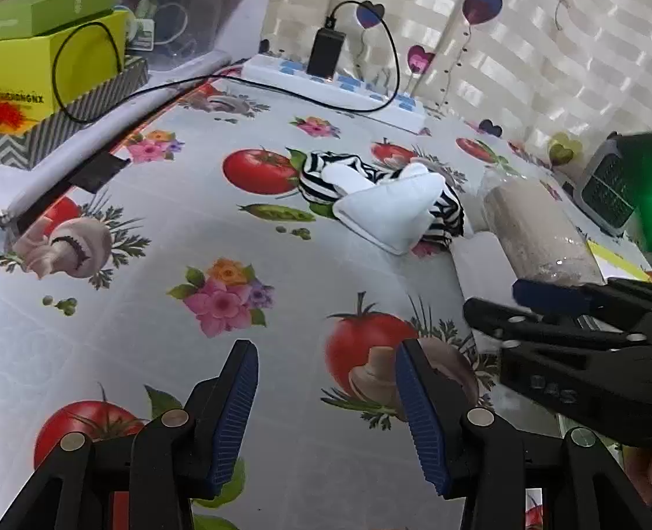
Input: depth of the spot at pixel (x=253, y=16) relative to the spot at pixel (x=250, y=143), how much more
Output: 7 in
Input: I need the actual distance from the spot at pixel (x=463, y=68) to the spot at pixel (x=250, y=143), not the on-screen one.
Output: 15 in
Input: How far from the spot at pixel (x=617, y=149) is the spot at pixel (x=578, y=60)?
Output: 6 in
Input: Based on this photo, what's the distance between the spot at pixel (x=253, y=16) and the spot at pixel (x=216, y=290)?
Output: 21 in
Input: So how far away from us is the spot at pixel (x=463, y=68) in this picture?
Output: 19 in
